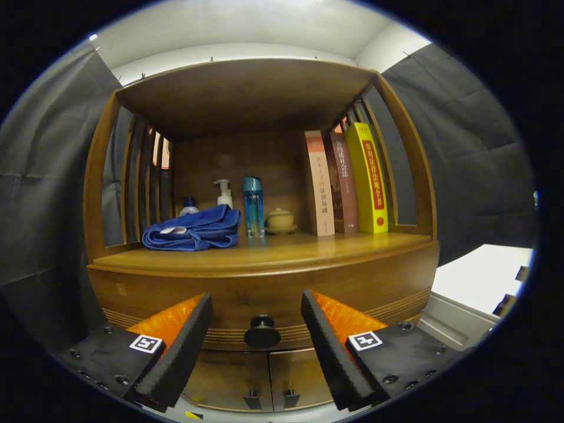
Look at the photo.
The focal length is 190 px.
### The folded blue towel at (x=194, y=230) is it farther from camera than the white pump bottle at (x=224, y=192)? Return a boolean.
False

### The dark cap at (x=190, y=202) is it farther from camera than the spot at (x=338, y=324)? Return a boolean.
True

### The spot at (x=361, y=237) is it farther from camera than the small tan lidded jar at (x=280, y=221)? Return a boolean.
False

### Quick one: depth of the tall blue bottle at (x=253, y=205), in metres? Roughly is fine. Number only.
0.52

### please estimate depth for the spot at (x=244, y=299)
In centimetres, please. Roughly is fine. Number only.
20

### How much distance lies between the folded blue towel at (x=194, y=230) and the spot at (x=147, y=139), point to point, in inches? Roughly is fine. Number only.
13

